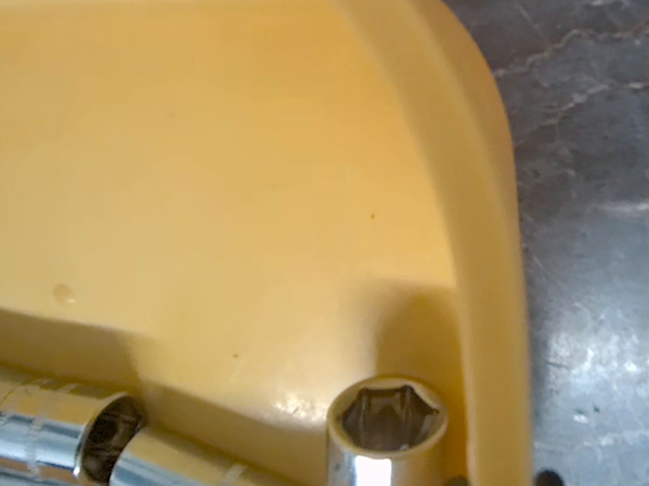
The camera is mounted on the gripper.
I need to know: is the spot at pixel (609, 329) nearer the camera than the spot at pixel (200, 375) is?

yep

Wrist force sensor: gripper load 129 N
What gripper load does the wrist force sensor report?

129 N

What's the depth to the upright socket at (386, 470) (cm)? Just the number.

12.3

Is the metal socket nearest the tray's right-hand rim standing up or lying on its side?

Standing upright

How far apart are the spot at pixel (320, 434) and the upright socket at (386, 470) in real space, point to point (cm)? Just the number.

3.7

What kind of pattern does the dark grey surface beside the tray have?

Marble-like, with pale veins

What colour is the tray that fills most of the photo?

Yellow

